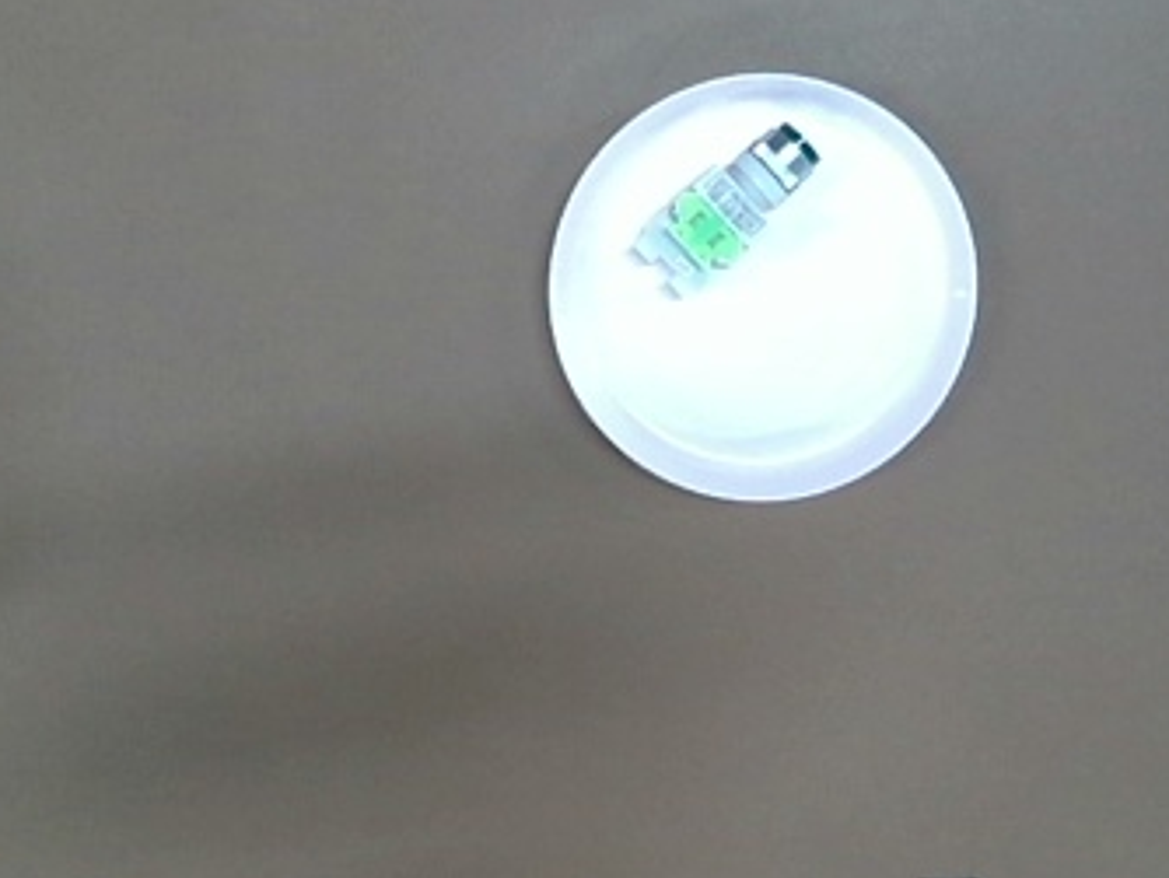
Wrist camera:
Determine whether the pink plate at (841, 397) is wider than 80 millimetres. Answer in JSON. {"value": true}
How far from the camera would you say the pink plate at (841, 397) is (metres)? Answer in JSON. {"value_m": 0.606}
